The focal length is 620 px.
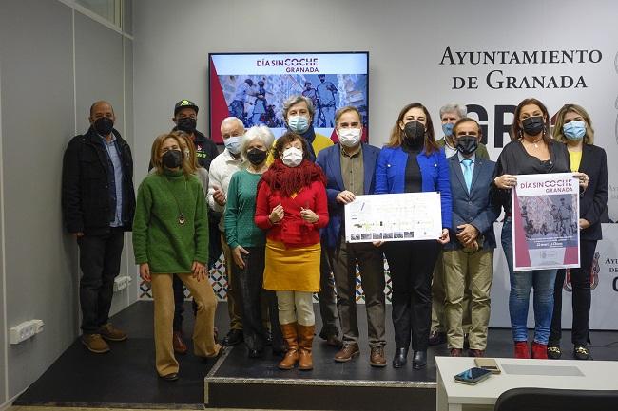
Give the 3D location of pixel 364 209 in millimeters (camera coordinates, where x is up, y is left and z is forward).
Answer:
(-22, -319, 3566)

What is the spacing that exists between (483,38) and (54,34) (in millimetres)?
3623

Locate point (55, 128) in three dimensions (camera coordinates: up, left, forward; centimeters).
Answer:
(53, 175, 430)

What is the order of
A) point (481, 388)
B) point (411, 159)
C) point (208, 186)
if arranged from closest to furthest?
1. point (481, 388)
2. point (411, 159)
3. point (208, 186)

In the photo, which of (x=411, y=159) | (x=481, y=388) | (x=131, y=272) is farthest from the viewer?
(x=131, y=272)

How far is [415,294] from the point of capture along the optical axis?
143 inches

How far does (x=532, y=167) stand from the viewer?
3719 mm

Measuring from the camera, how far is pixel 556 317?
4125mm

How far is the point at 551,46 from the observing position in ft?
18.3

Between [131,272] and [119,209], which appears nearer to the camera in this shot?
[119,209]

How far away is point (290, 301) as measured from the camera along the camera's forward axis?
3654 millimetres

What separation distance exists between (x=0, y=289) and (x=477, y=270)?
113 inches

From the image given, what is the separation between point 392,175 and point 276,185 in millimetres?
677

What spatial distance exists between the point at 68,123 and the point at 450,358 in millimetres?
3364

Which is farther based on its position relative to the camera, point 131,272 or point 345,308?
point 131,272

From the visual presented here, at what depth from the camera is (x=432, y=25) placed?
5.70m

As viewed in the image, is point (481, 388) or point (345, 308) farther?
point (345, 308)

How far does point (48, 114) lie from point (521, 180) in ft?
10.2

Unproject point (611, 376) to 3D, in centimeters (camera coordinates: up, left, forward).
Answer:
(-56, -99, 204)

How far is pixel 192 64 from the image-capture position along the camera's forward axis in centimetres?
591

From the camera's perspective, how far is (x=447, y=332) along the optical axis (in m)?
4.02

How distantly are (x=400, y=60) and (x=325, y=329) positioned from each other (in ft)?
9.08

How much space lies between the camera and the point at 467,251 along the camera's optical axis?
3.86 m
